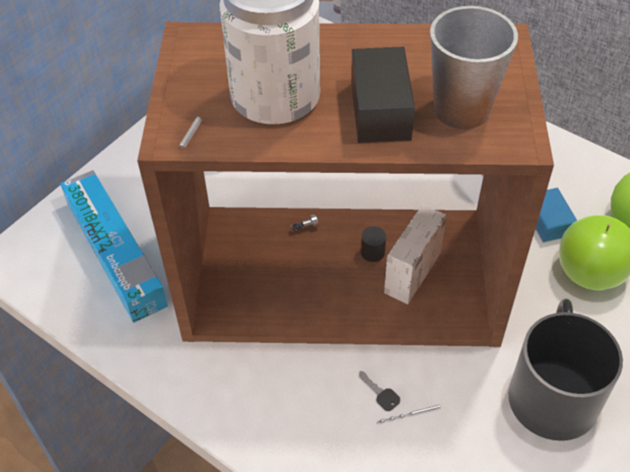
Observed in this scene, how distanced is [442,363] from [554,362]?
0.115 m

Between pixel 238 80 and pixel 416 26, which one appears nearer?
pixel 238 80

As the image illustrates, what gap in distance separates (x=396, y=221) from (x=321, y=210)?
3.47 inches

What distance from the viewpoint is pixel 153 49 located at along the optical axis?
1147mm

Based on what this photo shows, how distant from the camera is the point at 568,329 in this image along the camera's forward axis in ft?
2.842

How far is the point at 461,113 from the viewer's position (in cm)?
71.9

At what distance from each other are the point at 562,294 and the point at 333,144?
0.380m

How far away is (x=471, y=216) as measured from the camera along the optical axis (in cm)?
102.5

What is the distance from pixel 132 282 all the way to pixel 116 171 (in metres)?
0.207

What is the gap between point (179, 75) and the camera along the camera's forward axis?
782 millimetres

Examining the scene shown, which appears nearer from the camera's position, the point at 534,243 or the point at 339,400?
the point at 339,400

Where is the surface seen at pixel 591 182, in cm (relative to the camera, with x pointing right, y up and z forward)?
(33.5, 6.5, 107.1)

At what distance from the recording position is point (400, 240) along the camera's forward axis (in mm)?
917

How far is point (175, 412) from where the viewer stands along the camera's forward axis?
889 millimetres

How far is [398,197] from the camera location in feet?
3.481

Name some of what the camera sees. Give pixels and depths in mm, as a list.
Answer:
- key (382,394): 894 mm
- block (554,216): 1004 mm

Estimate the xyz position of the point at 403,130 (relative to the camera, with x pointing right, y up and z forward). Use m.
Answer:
(0.072, 0.085, 0.718)

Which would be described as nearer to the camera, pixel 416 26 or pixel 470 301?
pixel 416 26
